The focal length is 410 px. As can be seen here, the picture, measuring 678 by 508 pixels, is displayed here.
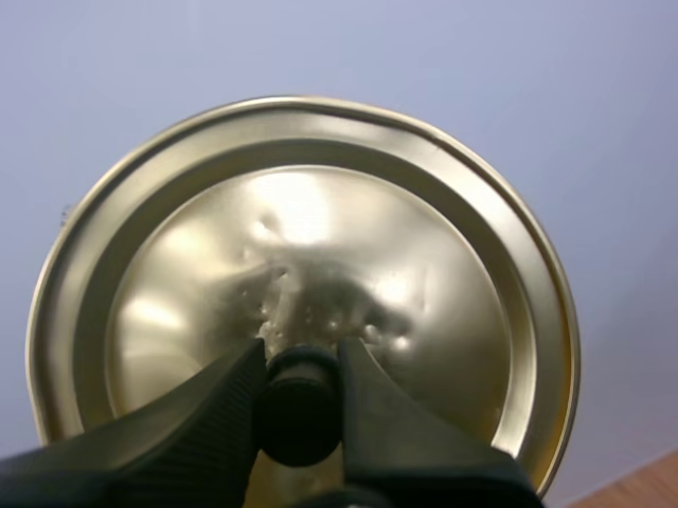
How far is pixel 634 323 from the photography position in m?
0.466

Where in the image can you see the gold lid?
(317,245)

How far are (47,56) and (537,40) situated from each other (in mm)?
407

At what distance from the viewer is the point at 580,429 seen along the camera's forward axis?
52.9 centimetres

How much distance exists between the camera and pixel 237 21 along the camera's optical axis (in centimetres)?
34.5

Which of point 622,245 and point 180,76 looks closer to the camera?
point 180,76

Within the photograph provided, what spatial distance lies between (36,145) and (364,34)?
11.80 inches

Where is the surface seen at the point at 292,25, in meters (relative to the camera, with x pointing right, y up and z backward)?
(-0.046, 0.194, -0.349)

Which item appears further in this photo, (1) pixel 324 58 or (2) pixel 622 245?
(2) pixel 622 245

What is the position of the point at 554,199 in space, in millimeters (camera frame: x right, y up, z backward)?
(194, 50, -381)

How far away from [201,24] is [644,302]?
52.9 centimetres

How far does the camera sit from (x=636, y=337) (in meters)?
0.476

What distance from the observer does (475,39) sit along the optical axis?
13.74 inches

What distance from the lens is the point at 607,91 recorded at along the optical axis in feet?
1.164

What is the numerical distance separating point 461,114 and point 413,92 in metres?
0.048

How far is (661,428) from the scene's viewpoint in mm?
561

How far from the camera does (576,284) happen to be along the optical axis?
1.397 ft
